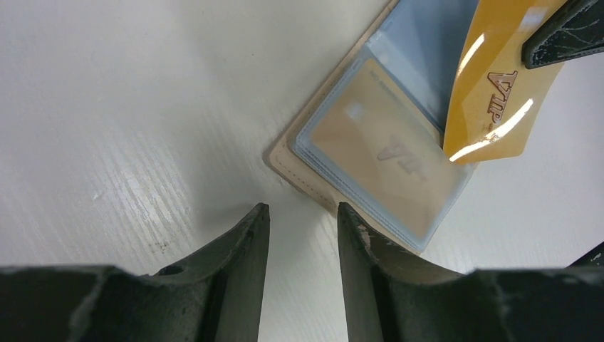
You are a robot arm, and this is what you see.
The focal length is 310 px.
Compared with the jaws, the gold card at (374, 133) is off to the right.
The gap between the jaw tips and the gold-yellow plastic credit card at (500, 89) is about twelve centimetres.
